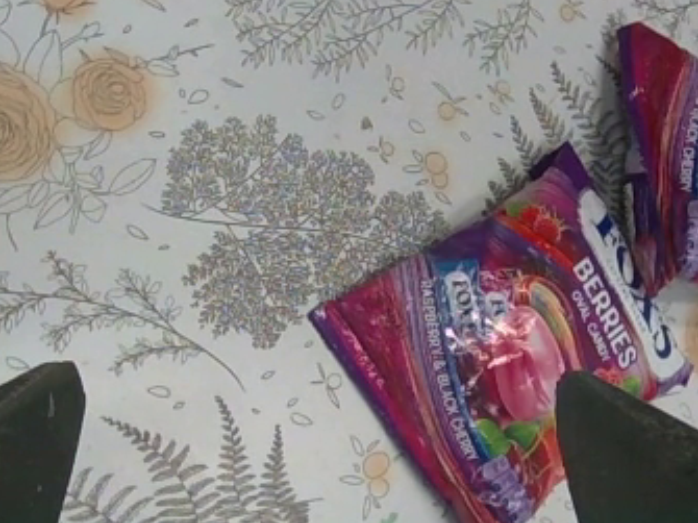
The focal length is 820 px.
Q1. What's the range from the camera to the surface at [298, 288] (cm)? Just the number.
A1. 33

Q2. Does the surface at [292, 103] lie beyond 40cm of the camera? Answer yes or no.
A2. no

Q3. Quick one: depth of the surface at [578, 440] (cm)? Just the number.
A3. 14

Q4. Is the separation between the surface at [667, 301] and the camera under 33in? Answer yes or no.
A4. yes

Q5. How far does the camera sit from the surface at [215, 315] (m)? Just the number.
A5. 0.31

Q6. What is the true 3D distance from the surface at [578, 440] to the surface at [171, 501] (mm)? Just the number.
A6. 203

